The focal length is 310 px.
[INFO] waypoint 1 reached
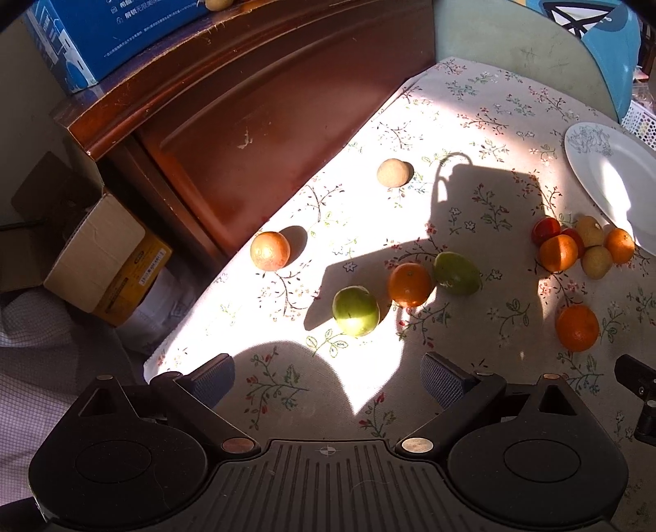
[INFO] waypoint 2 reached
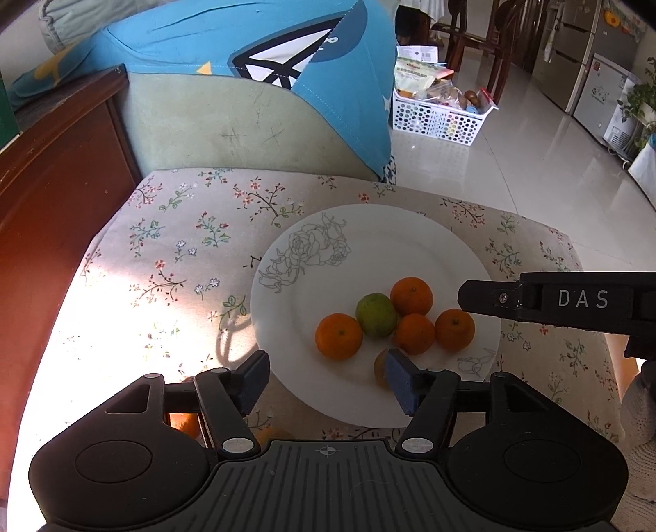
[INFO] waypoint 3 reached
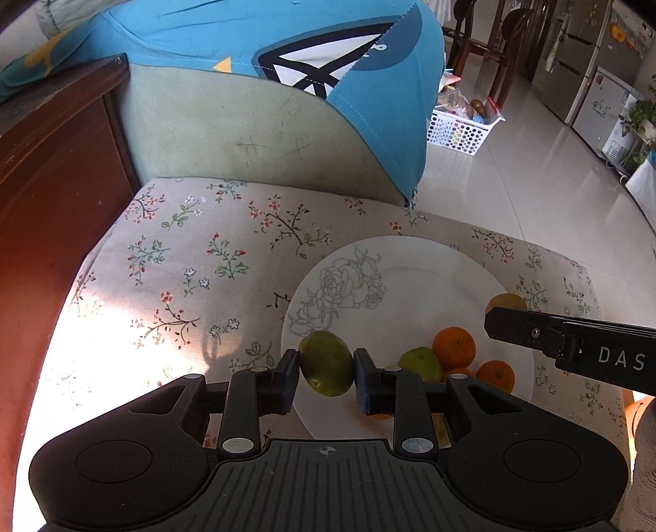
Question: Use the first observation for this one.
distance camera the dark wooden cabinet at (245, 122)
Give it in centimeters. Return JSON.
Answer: {"answer_cm": 20.3}

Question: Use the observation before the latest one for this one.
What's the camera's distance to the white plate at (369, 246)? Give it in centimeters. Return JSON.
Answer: {"answer_cm": 27.9}

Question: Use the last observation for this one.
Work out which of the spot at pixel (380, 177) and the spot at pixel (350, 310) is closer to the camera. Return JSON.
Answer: {"answer": "spot at pixel (350, 310)"}

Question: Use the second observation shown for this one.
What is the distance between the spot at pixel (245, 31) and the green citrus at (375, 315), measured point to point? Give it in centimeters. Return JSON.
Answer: {"answer_cm": 28.1}

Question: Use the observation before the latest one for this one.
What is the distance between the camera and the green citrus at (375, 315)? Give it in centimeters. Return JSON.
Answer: {"answer_cm": 21.3}

